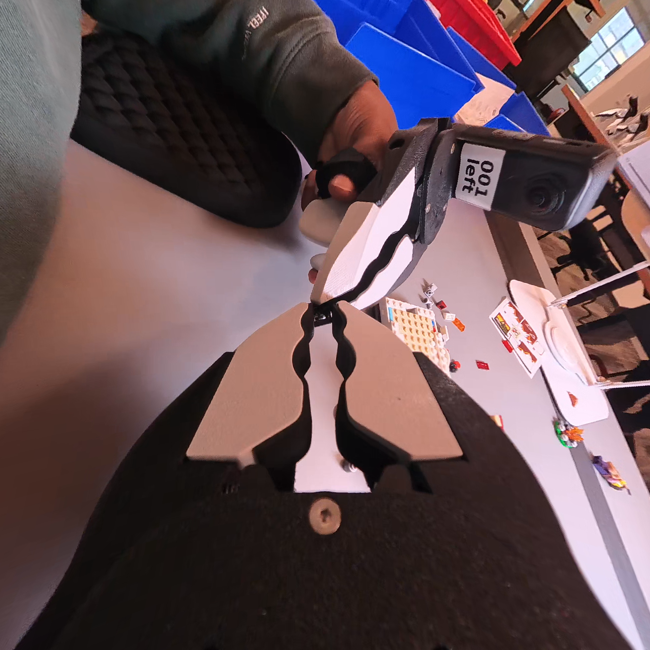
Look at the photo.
- The sticker sheet located at (x=517, y=334) is how far from the white tray located at (x=569, y=351)?
- 12.3 centimetres.
- Tell me the distance from the viewpoint to the spot at (x=260, y=324).
- 20.1 centimetres.
- In this picture, how far from the camera is the white tray located at (x=569, y=351)?
- 42.9 centimetres.
- Check: the table located at (x=467, y=413) nearer than 10 centimetres to camera? Yes or no?
- Yes.
- Please tell me the depth of the sticker sheet located at (x=517, y=334) as seen from the camera.
- 38.7 centimetres.
- Please give distance of the table located at (x=467, y=413) from the spot at (x=436, y=115).
- 52.4 centimetres.
- Does the spot at (x=141, y=109) lie beyond 35 centimetres of the camera? Yes or no?
- No.
